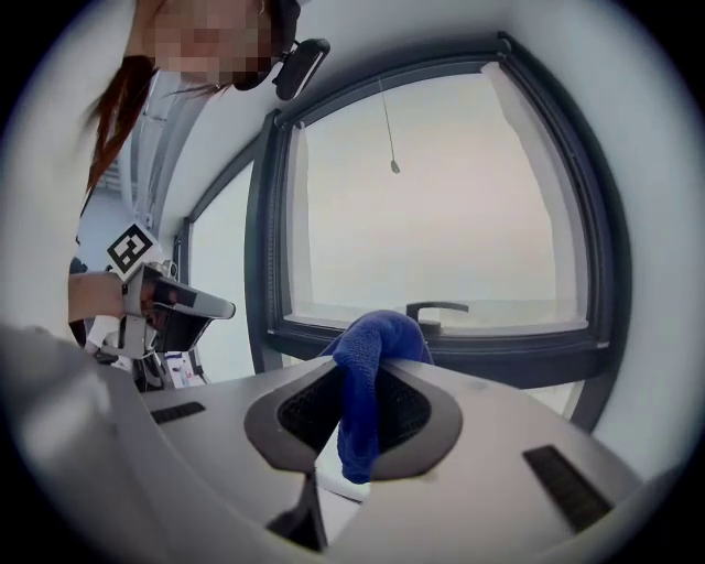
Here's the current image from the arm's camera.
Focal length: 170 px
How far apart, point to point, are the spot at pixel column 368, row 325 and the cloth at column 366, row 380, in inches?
Around 1.2 in.
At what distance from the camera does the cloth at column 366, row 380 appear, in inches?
It's about 3.2 in away.
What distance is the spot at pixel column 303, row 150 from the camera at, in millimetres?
523 mm, roughly.
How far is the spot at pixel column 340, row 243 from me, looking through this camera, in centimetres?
I'd say 45.1 cm.
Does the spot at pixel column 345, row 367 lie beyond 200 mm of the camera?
no
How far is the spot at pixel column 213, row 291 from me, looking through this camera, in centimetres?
The spot at pixel column 213, row 291 sits about 92.3 cm away.
